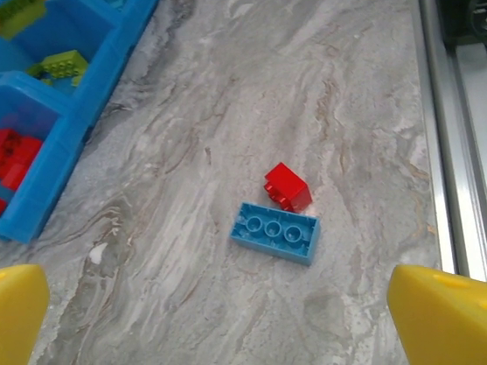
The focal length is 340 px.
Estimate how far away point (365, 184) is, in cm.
28.1
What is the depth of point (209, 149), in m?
0.36
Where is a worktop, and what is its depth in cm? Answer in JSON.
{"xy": [277, 50], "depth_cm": 40.5}
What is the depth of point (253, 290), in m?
0.27
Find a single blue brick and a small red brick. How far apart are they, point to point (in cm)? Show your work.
Single blue brick: pixel (274, 231), depth ≈ 27.5 cm
Small red brick: pixel (287, 186), depth ≈ 27.2 cm
Difference in the image plane ≈ 3.7 cm
Depth difference = 27.5 - 27.2 = 0.3 cm
Total distance = √(difference in the image plane² + depth difference²) = √(3.7² + 0.3²) = 3.7 cm
